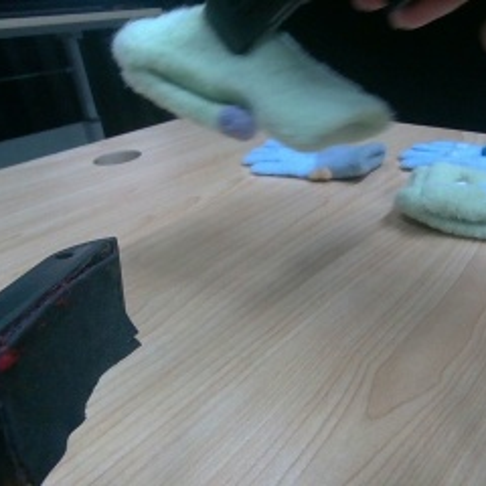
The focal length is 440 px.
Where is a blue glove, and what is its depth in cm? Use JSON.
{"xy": [343, 160], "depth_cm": 36.3}
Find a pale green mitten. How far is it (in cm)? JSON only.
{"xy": [268, 90], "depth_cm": 18.8}
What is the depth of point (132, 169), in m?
0.432
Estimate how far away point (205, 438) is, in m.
0.156
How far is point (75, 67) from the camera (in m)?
1.554
